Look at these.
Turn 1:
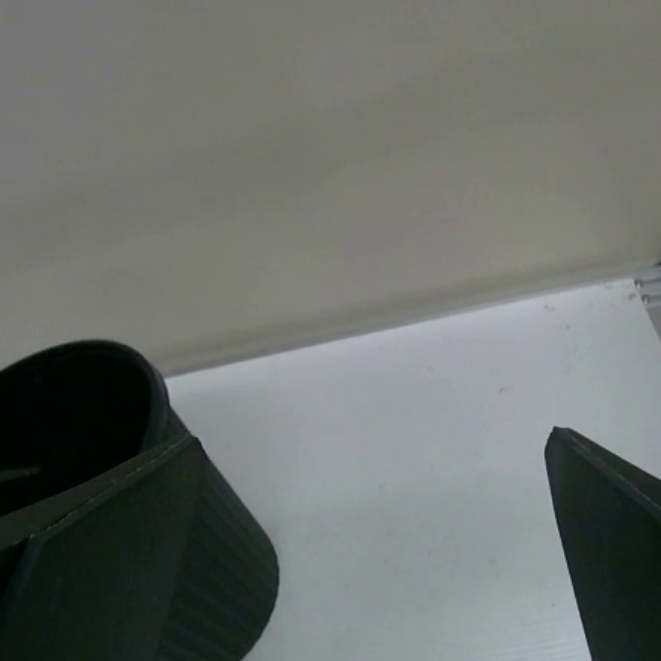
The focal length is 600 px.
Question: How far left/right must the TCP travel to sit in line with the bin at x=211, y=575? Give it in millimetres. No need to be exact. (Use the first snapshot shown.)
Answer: Should be 143 millimetres to the left.

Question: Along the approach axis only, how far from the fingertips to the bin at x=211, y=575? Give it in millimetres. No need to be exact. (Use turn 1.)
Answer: I'd say 101 millimetres.

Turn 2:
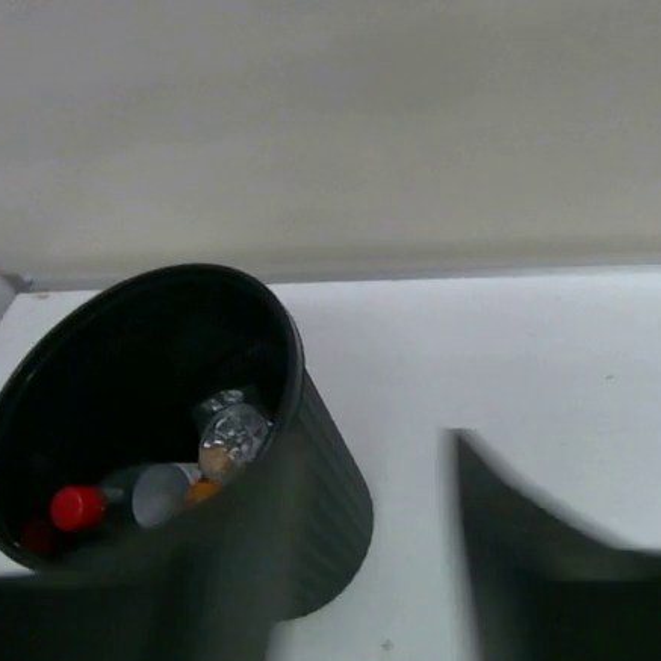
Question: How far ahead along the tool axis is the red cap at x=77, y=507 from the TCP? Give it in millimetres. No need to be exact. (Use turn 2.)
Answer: 114 millimetres ahead.

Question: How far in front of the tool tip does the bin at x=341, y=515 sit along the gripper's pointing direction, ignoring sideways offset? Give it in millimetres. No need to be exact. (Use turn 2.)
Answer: 142 millimetres.

